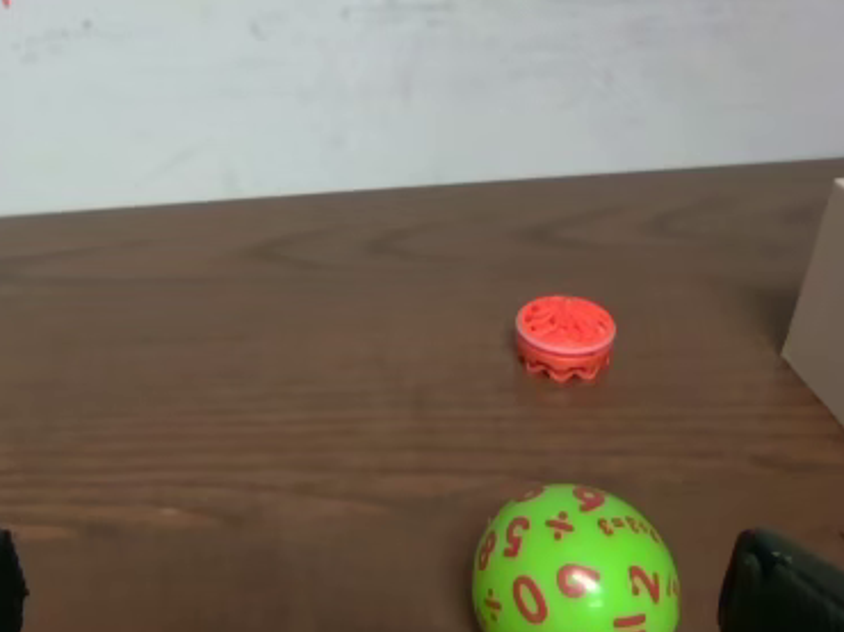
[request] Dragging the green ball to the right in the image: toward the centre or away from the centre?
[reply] Away from the centre.
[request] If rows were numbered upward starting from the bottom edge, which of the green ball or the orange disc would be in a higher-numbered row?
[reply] The orange disc.
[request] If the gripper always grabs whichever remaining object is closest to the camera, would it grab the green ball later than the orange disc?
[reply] No.
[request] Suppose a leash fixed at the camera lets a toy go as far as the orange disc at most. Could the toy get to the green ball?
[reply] Yes.
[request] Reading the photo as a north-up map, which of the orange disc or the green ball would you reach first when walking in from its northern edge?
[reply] The orange disc.
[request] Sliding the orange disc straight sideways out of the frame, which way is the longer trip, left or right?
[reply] Left.
